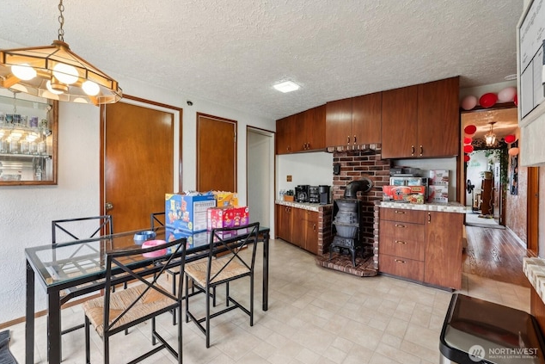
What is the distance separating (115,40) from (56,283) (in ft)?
6.09

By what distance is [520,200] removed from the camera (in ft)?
16.1

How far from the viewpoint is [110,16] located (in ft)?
5.61

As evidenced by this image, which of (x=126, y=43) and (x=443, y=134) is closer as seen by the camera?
(x=126, y=43)

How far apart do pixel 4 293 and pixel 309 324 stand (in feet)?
8.60

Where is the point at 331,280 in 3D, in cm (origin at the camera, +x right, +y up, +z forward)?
(72, -120, 298)

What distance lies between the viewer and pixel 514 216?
213 inches

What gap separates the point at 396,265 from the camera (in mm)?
2975

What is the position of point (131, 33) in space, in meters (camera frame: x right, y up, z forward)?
(-1.11, 1.16, 1.91)

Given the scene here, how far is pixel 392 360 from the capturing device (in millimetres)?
1688

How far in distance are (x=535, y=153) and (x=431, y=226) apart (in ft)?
5.97

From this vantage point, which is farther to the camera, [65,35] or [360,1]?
[65,35]

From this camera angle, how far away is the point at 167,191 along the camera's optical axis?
3201 mm

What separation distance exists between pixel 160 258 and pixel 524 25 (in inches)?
88.1

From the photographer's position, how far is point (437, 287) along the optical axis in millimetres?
2746

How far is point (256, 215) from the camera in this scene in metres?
5.02

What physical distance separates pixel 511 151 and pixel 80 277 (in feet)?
24.3

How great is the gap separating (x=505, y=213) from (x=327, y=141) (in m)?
6.00

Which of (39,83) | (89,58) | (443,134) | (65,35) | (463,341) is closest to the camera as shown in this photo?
(463,341)

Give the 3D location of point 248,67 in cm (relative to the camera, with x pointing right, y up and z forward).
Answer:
(-24, 118, 251)

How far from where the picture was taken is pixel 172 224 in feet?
7.34

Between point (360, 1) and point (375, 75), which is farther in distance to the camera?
point (375, 75)

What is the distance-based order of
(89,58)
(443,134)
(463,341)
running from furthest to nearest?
1. (443,134)
2. (89,58)
3. (463,341)
